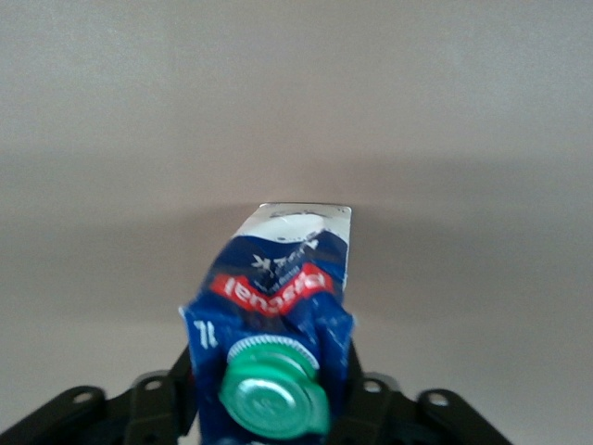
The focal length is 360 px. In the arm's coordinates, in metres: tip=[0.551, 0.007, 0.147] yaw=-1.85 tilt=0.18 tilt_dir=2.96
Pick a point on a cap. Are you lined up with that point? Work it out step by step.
Cap: at (274, 400)
Going straight down, the gripper lands at: (280, 244)
Gap right in the picture: about 0.003 m
Gap up in the picture: about 0.024 m (as if seen from straight overhead; perspective puts the point's pixel below the landing spot)
Picture right, in the arm's axes = (cos(yaw), sin(yaw)) = (cos(-1.85), sin(-1.85)) = (-0.276, -0.961)
Picture up, in the arm's axes = (-sin(yaw), cos(yaw)) = (0.961, -0.276)
Move = gap right * picture right + gap up * picture up = 0.003 * (-0.276, -0.961) + 0.024 * (0.961, -0.276) = (0.022, -0.010) m
Goal = tip + move = (0.551, 0.007) + (0.022, -0.010) = (0.573, -0.003) m
Distance to move = sqrt(0.022^2 + (-0.010)^2) = 0.024 m
Lined up (within 0.02 m)? 0.024 >= 0.02, so no
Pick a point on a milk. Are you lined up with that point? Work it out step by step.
Milk: at (283, 278)
Going straight down, the gripper lands at: (280, 244)
Gap right in the picture: about 0.005 m
Gap up in the picture: about 0.043 m (as if seen from straight overhead; perspective puts the point's pixel below the landing spot)
Picture right, in the arm's axes = (cos(yaw), sin(yaw)) = (cos(-1.85), sin(-1.85)) = (-0.276, -0.961)
Picture up, in the arm's axes = (-sin(yaw), cos(yaw)) = (0.961, -0.276)
Move = gap right * picture right + gap up * picture up = 0.005 * (-0.276, -0.961) + 0.043 * (0.961, -0.276) = (0.040, -0.017) m
Goal = tip + move = (0.551, 0.007) + (0.040, -0.017) = (0.591, -0.010) m
Distance to move = sqrt(0.040^2 + (-0.017)^2) = 0.043 m
Lined up (within 0.02 m)? 0.043 >= 0.02, so no
